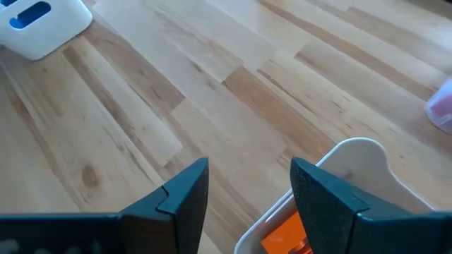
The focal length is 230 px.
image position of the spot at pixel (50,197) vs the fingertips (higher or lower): Lower.
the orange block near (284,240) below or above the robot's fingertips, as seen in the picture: Below.
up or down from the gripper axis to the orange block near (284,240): Down.
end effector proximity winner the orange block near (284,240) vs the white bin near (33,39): The orange block.
